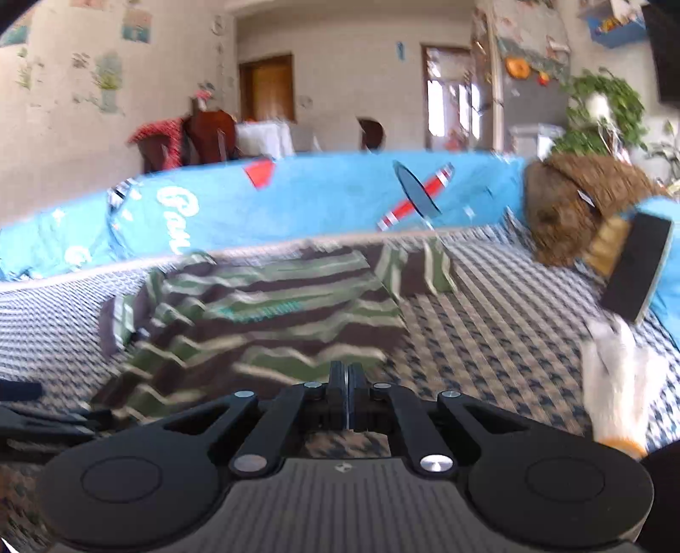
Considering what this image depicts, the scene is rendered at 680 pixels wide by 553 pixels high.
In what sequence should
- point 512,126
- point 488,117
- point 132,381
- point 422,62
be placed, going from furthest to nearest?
point 422,62 > point 488,117 > point 512,126 > point 132,381

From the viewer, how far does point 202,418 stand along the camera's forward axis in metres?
0.074

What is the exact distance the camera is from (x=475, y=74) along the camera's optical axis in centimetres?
191.2

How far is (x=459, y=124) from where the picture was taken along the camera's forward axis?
3969mm

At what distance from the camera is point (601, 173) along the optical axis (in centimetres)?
32.6

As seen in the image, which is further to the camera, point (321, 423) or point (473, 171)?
point (473, 171)

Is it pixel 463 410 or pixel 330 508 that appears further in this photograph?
pixel 463 410

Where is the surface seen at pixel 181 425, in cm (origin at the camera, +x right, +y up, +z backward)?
(-4.1, -3.3, -6.9)

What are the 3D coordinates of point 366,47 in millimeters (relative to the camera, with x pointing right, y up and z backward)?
(323, 3245, -3191)

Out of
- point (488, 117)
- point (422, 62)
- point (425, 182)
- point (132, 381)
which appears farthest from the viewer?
point (422, 62)

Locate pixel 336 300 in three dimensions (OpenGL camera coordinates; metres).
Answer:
(-0.007, -0.006, -0.378)

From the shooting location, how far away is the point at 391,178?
0.581 metres

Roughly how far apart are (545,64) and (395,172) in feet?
6.477

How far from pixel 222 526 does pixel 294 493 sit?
0.015 meters

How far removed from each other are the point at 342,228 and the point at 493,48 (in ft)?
6.521

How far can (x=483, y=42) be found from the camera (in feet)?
4.963

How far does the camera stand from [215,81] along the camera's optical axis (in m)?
2.430

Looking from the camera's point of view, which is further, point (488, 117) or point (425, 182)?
point (488, 117)

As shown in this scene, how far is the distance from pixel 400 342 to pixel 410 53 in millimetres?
4361

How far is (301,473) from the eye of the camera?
0.177 ft

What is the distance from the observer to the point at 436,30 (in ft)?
9.611

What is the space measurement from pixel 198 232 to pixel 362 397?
0.568m

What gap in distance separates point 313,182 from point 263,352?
38.1 cm
